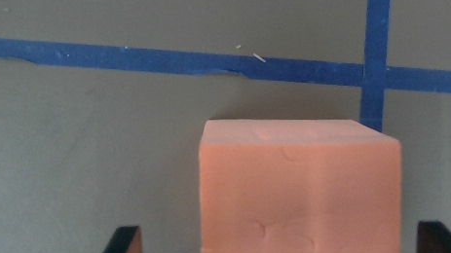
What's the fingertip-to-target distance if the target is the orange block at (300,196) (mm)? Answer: ~35 mm
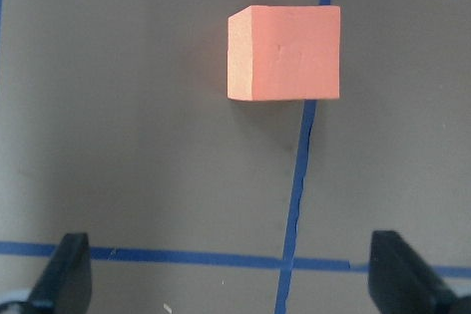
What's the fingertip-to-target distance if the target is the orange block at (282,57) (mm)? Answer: ~170 mm
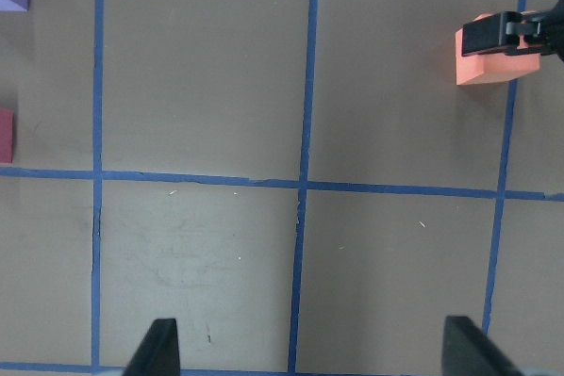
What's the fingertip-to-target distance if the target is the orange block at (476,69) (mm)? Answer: ~418 mm
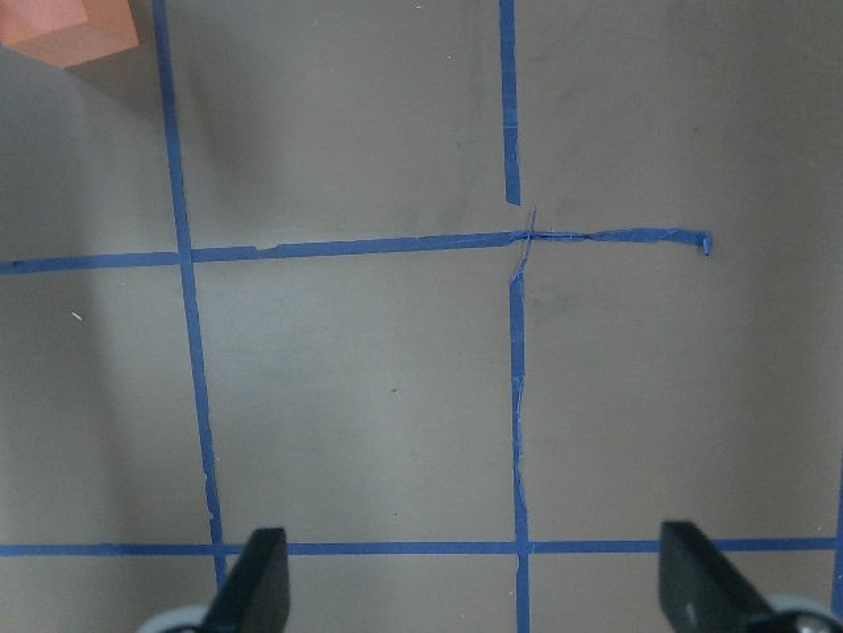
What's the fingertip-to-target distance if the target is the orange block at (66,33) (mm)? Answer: ~399 mm
